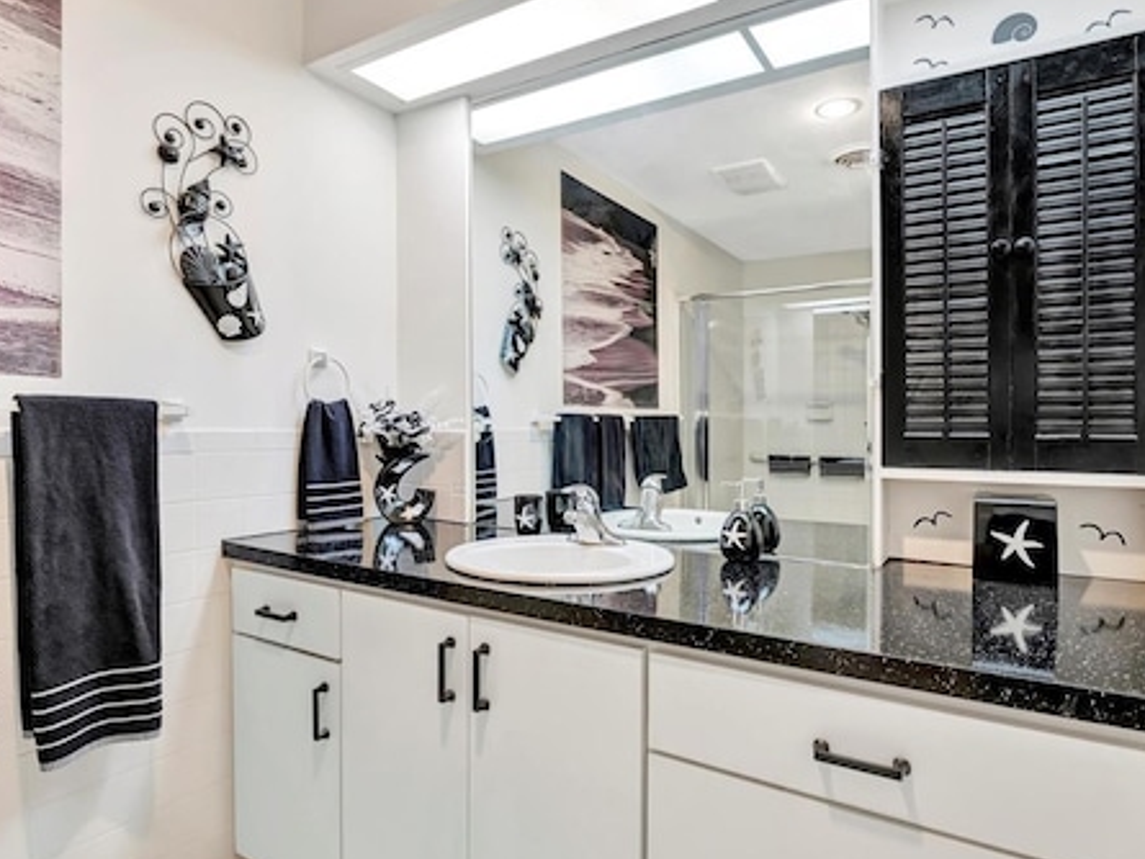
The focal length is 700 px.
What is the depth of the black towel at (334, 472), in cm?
194.0
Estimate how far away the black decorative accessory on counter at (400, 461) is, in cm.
203.1
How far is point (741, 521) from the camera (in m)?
1.533
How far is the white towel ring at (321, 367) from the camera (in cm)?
195.2
